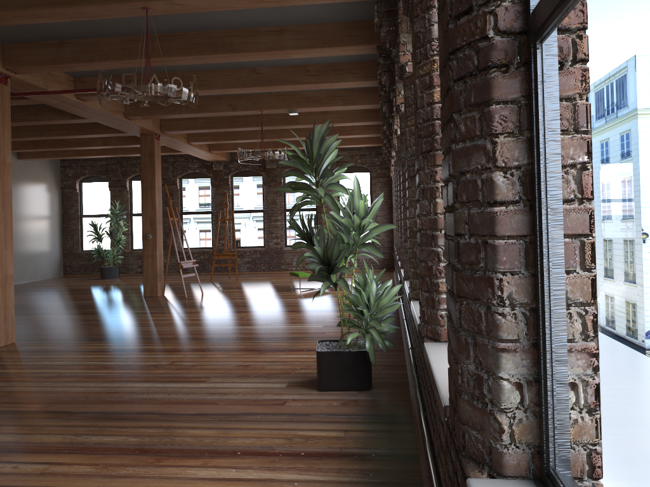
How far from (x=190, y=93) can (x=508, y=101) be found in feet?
12.1

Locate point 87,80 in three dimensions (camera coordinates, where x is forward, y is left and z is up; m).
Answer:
(7.71, 3.25, 1.88)

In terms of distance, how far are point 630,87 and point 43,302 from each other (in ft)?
36.5

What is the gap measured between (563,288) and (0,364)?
228 inches

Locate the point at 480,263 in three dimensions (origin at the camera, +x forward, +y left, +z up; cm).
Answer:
(132, -37, -11)

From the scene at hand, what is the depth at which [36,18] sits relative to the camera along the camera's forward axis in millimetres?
4860

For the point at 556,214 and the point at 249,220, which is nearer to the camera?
the point at 556,214

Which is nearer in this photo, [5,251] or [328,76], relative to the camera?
[5,251]

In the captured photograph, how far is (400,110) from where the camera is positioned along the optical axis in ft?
20.3

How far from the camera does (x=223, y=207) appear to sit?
15472mm

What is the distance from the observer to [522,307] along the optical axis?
4.17 ft

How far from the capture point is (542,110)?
121cm

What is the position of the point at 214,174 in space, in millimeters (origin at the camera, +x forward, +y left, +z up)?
(15364, 3026, 1172)

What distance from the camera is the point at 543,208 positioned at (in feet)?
3.96

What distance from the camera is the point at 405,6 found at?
10.3 feet

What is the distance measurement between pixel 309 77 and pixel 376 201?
3798 millimetres

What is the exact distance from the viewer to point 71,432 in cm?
356

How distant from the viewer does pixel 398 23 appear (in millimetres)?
4207

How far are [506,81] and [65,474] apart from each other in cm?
295

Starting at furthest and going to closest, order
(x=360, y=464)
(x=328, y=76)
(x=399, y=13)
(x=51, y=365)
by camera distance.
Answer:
(x=328, y=76) > (x=51, y=365) > (x=399, y=13) > (x=360, y=464)

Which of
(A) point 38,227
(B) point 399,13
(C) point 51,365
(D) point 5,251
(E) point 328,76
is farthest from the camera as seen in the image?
(A) point 38,227

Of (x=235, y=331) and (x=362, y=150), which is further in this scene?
(x=362, y=150)

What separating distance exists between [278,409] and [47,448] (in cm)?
144
